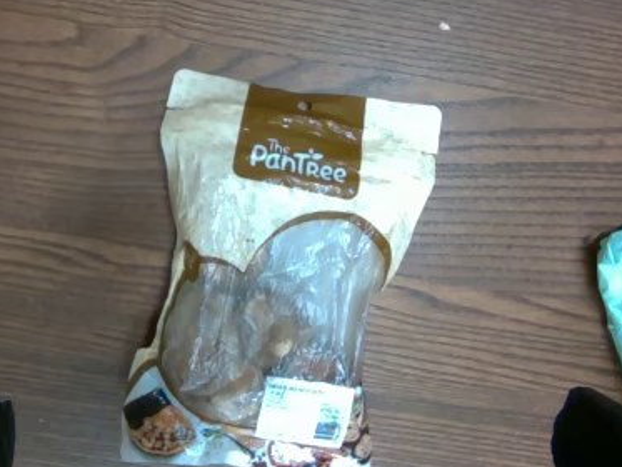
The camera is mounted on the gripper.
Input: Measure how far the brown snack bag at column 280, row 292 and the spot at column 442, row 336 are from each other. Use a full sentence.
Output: The straight-line distance between the brown snack bag at column 280, row 292 and the spot at column 442, row 336 is 113 millimetres.
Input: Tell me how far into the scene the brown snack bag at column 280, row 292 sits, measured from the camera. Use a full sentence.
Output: The brown snack bag at column 280, row 292 appears at a camera distance of 296 millimetres.
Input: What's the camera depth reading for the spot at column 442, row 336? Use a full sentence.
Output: The image puts the spot at column 442, row 336 at a depth of 344 millimetres.
